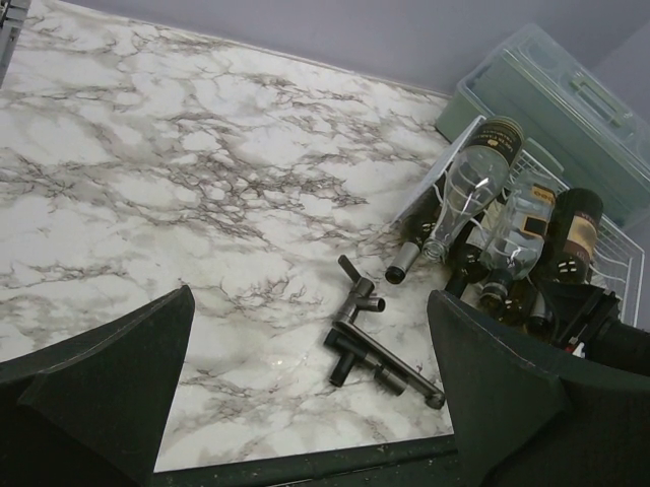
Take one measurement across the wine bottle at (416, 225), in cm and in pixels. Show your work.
True size: about 18.0 cm
Edge pixels: (389, 282), (441, 177)
Size in the image = sqrt((441 - 389)^2 + (282 - 177)^2) = 117 px
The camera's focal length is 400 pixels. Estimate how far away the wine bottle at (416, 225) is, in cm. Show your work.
Distance from the camera = focal length * true size / size in the image = 400 * 18.0 / 117 = 61.5 cm
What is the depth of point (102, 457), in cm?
9.0
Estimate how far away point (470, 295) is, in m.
0.68
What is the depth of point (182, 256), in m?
0.53
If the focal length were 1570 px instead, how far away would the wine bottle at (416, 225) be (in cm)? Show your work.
Distance from the camera = focal length * true size / size in the image = 1570 * 18.0 / 117 = 241.5 cm
